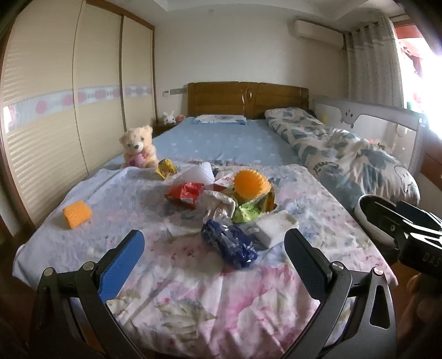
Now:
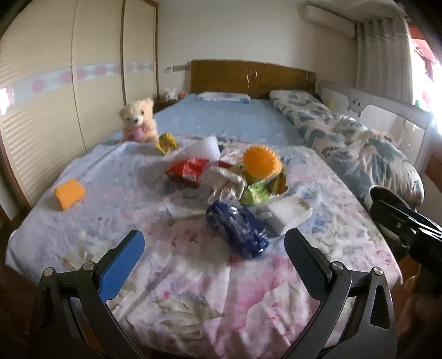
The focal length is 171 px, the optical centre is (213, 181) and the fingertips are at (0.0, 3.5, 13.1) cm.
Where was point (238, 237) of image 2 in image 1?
[228, 251]
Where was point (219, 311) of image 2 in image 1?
[213, 314]
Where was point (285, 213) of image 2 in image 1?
[272, 228]
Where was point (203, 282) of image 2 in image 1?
[199, 290]
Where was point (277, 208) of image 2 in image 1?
[265, 224]
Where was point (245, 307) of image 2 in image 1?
[236, 311]
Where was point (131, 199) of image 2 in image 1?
[135, 220]
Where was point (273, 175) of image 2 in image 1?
[262, 195]
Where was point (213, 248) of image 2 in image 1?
[208, 261]
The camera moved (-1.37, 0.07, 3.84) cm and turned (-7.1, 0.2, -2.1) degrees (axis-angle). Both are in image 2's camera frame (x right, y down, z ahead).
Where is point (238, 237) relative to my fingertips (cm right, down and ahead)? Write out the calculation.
In image 1: (228, 251)
Lens distortion: small
Corrected for the turn = (228, 251) rotated by (7.1, -0.2, 2.1) degrees = (225, 228)
Shift in x = 225 - 238 = -13 px
Pixels from centre = 225 - 213 = 12 px
Depth = (focal length · move right - pixels from centre · move ahead) / shift = (171 · (-1.37) - 12 · 3.84) / (-13) = (-234.27 - 46.08) / (-13) = -280.35 / (-13) = 21.6 cm
Right of the camera ≈ 3.3 cm
Down from the camera ≈ 7.4 cm
Offset = (right, down, depth) - fingertips = (3.3, 7.4, 21.6) - (0.0, 3.5, 13.1) = (3.3, 3.9, 8.5) cm
If I closed now, would that point be between the fingertips? no
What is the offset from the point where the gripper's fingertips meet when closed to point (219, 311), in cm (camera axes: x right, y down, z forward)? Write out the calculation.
In image 1: (213, 314)
Lens distortion: too large to triangulate
Depth ≈ 15.3 cm
Right of the camera ≈ 0.8 cm
Down from the camera ≈ 14.8 cm
Offset = (right, down, depth) - fingertips = (0.8, 14.8, 15.3) - (0.0, 3.5, 13.1) = (0.8, 11.3, 2.2) cm
If I closed now, would that point be between the fingertips? no
